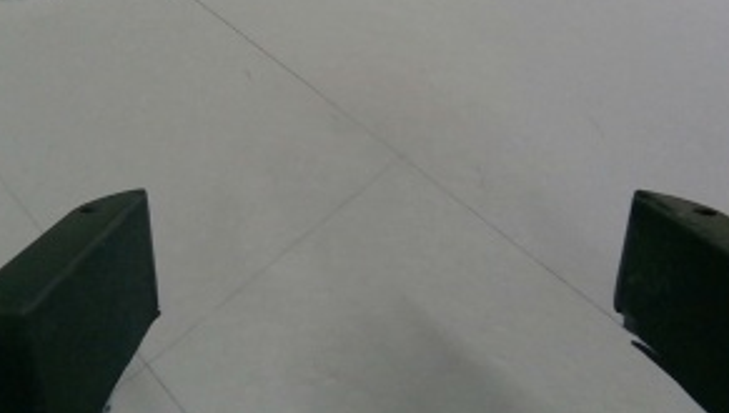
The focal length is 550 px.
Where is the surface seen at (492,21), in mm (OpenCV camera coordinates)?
(49, -72, 210)

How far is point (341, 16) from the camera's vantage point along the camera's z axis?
0.669ft

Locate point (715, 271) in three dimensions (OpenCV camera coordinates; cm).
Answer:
(4.7, 0.9, 7.6)

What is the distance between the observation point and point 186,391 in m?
0.127

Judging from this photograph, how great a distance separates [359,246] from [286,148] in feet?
0.131

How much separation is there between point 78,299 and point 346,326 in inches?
3.23

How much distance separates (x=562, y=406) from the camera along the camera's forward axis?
0.444ft

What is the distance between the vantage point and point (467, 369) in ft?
0.451

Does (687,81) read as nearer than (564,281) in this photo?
No

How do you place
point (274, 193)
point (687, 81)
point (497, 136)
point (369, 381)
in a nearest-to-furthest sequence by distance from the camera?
point (369, 381) → point (274, 193) → point (497, 136) → point (687, 81)

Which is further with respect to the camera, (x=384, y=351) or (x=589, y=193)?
(x=589, y=193)

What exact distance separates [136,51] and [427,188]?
0.367 feet

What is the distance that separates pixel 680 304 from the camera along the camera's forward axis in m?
0.083

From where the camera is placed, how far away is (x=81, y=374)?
2.65 inches

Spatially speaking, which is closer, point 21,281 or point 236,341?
point 21,281

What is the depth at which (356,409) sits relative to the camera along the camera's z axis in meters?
0.130

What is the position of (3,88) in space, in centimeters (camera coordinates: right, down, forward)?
(-11.8, -3.9, 17.0)

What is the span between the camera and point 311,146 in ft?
0.555

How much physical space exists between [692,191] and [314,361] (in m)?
0.129

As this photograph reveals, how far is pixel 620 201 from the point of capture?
170mm

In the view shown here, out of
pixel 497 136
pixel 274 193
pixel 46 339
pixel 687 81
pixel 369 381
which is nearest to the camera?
pixel 46 339

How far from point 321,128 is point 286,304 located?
60 mm

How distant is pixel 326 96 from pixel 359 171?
32 millimetres
